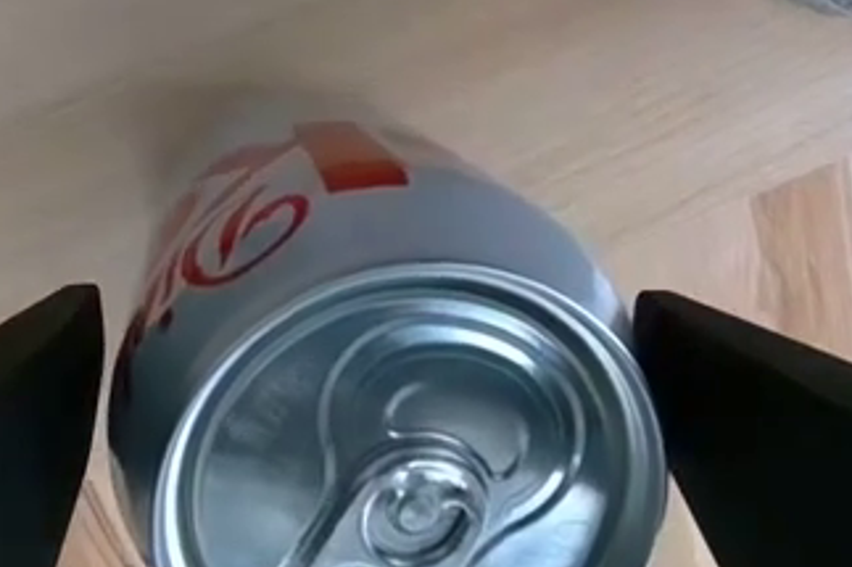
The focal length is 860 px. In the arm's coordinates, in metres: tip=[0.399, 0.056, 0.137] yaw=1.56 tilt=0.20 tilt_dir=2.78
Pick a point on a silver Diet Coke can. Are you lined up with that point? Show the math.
Silver Diet Coke can: at (389, 441)
Going straight down, the gripper lands at: (392, 320)
Offset right in the image ≈ -0.004 m
Offset up in the image ≈ -0.004 m
Image right, in the arm's axes = (cos(yaw), sin(yaw)) = (cos(1.56), sin(1.56)) = (0.011, 1.000)
Image up, in the arm's axes = (-sin(yaw), cos(yaw)) = (-1.000, 0.011)
Move = offset right × image right + offset up × image up = -0.004 × (0.011, 1.000) + (-0.004) × (-1.000, 0.011) = (0.004, -0.004) m
New position = tip + move = (0.399, 0.056) + (0.004, -0.004) = (0.403, 0.052) m
Length of the move = √(0.004² + (-0.004)²) = 0.006 m
Lined up (within 0.02 m)? 0.006 < 0.02, so yes
